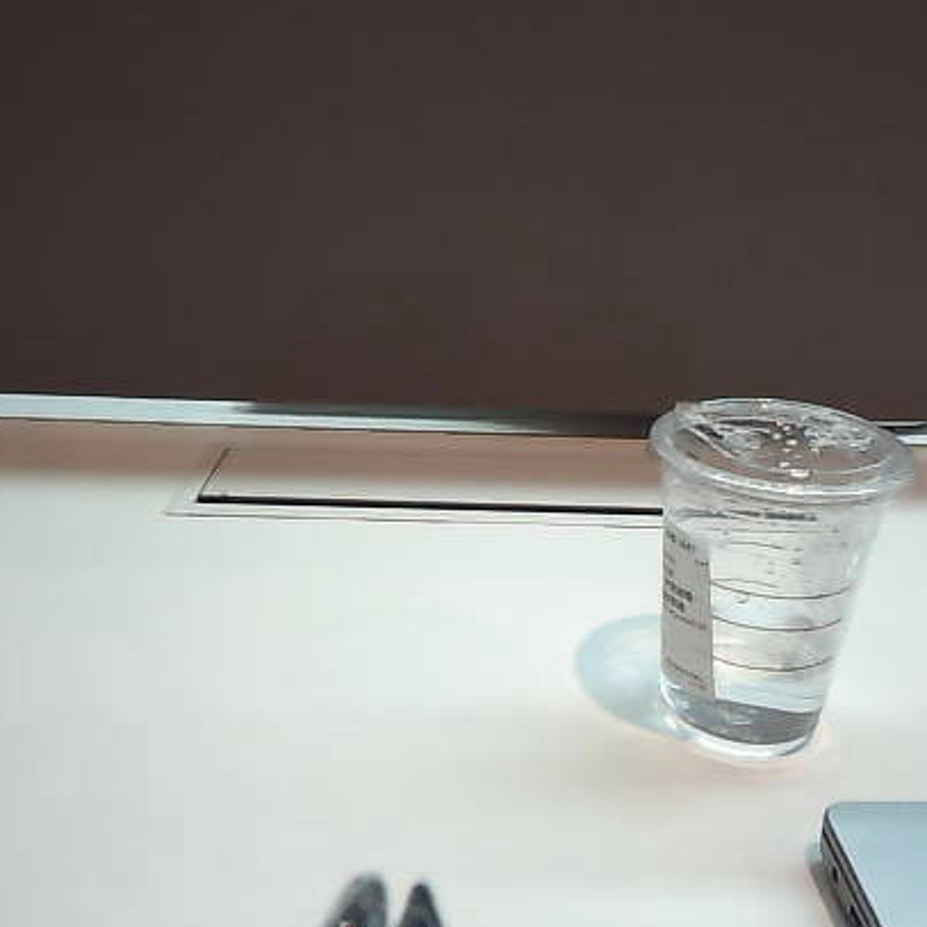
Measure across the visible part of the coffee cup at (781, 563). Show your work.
True size ≈ 14.1 cm
Edges: (781, 402), (781, 755)
Size in the image = 755 − 402 = 353 px
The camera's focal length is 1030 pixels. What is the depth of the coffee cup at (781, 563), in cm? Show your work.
Distance from the camera = focal length × true size / size in the image = 1030 × 14.1 / 353 = 41.1 cm
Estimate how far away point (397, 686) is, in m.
0.45
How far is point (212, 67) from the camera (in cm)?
62.8
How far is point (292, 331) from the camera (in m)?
0.71
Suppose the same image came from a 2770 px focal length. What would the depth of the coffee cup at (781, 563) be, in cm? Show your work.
Distance from the camera = focal length × true size / size in the image = 2770 × 14.1 / 353 = 110.6 cm
